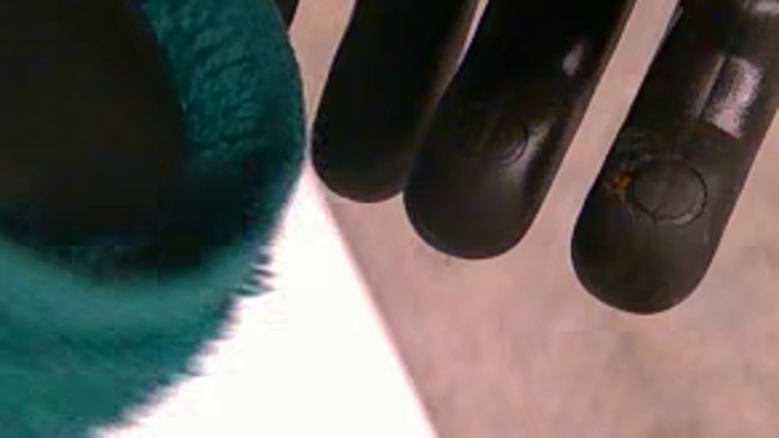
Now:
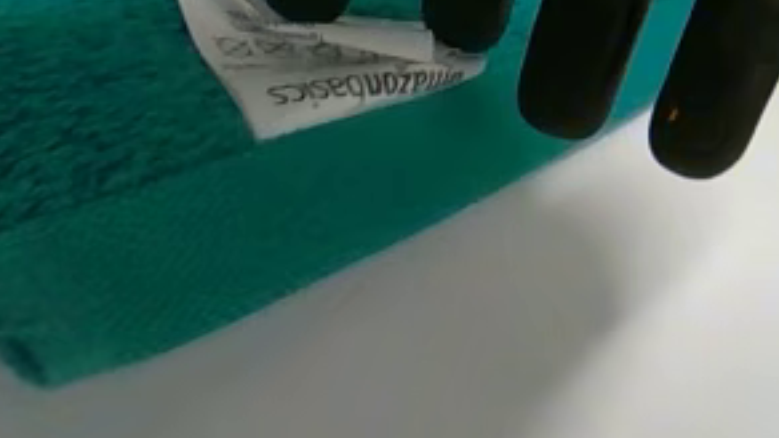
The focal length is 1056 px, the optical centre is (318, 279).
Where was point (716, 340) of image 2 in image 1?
out of view
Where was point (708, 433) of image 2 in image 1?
out of view
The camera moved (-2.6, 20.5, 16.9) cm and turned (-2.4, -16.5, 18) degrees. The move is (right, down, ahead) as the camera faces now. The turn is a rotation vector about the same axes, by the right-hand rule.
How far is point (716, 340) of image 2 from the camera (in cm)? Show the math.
In image 1: out of view, so can't triangulate
Depth by eye ≈ 18.1 cm
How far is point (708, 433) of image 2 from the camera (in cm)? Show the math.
In image 1: out of view, so can't triangulate
Depth by eye ≈ 16.5 cm
